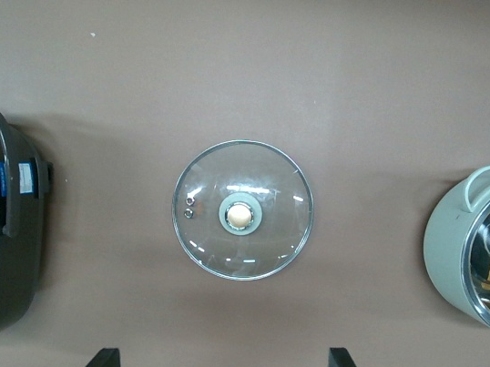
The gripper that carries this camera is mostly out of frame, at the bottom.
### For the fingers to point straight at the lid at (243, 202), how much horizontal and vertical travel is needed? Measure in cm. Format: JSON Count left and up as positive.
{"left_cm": -0.3, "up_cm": 5.9}

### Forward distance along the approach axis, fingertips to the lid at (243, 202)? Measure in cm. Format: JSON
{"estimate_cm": 40.6}

